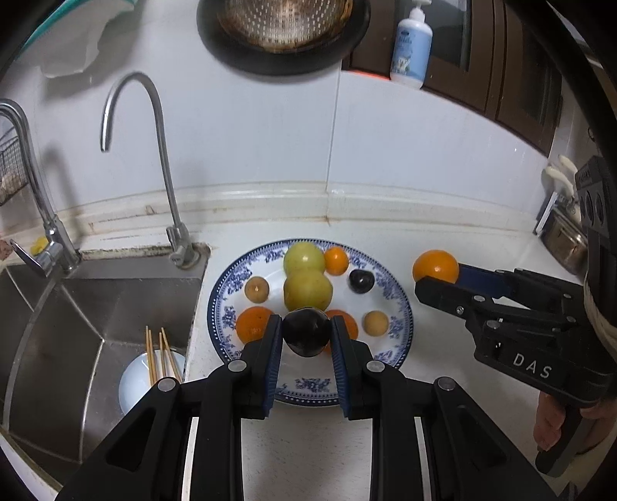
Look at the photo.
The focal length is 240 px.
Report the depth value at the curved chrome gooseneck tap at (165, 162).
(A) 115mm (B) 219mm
B
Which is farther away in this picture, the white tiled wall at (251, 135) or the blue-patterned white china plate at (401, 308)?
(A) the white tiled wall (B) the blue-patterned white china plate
A
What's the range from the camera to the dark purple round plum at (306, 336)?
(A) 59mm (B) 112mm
B
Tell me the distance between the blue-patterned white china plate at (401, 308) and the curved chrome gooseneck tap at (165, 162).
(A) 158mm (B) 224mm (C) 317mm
C
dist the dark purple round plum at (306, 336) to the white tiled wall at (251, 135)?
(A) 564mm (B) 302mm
B
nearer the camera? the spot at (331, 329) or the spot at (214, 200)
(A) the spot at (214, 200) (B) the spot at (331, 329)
B
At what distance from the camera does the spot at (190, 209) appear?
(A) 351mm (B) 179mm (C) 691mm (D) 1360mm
A
